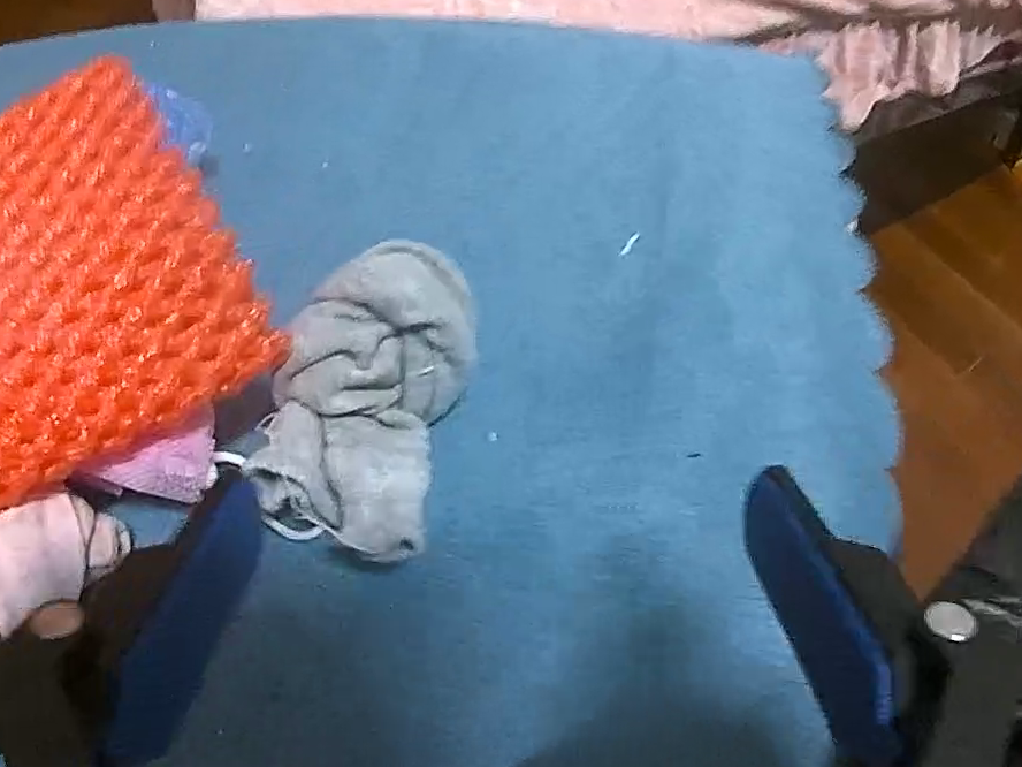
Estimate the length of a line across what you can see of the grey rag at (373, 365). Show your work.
Actual size ~ 7.0 cm
Opposite edges: (326, 533), (408, 242)
Size in pixels = sqrt((408 - 326)**2 + (533 - 242)**2) = 302 px
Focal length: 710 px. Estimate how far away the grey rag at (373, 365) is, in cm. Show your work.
Depth = focal length * actual size / size in pixels = 710 * 7.0 / 302 = 16.5 cm
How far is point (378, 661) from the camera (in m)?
0.135
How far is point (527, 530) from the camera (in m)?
0.159
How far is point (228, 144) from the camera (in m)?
0.289
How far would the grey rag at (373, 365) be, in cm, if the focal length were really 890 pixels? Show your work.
Depth = focal length * actual size / size in pixels = 890 * 7.0 / 302 = 20.6 cm
